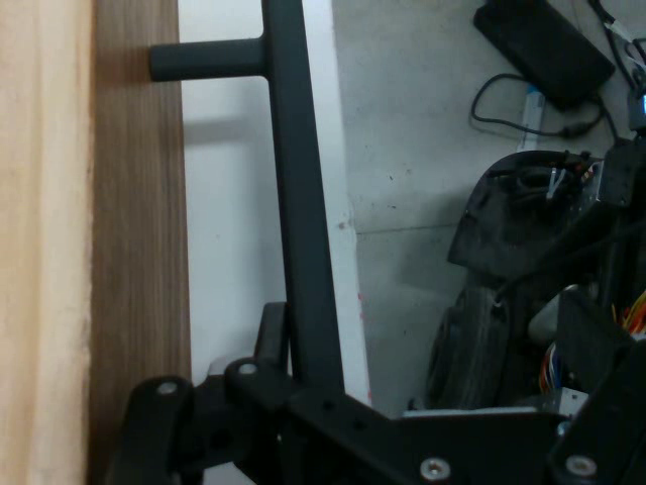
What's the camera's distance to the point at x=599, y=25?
0.945 m
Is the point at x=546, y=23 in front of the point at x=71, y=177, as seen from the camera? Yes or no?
no
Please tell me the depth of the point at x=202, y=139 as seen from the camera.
0.275 m
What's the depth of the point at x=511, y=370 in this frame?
0.613 m
